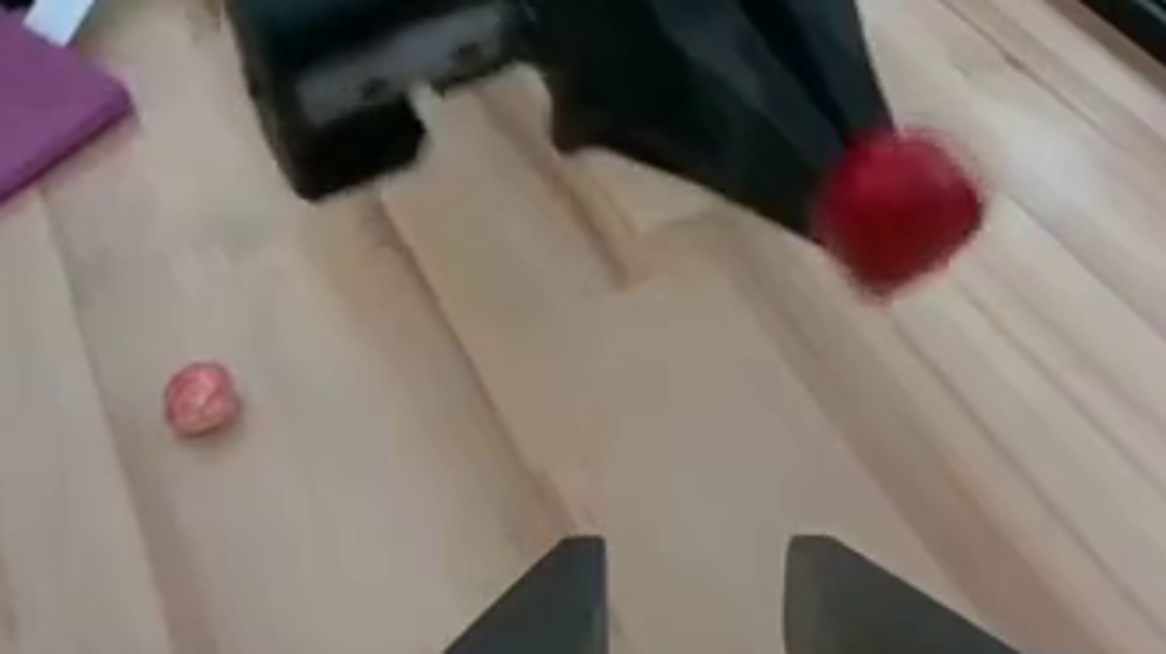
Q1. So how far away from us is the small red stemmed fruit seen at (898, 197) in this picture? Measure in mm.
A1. 212

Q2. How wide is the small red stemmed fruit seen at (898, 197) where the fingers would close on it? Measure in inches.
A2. 1.1

